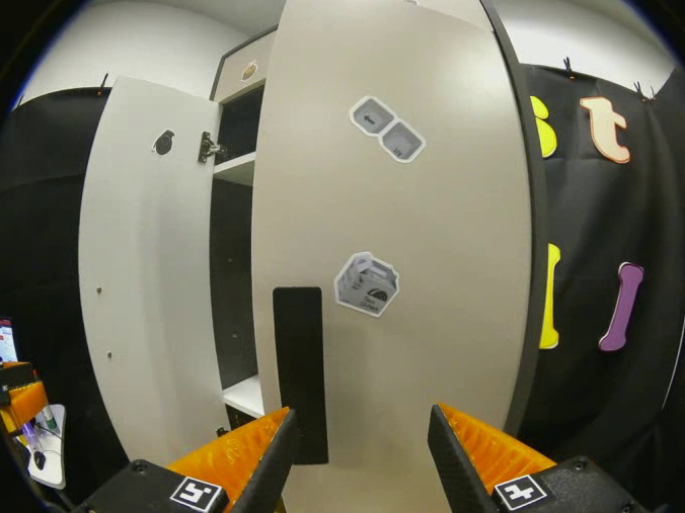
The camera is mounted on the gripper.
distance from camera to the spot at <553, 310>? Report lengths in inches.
26.5 inches

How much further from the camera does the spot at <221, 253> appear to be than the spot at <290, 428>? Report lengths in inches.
14.4 inches

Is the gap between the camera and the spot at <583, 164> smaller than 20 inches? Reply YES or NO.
NO

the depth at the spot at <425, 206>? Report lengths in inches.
11.4 inches

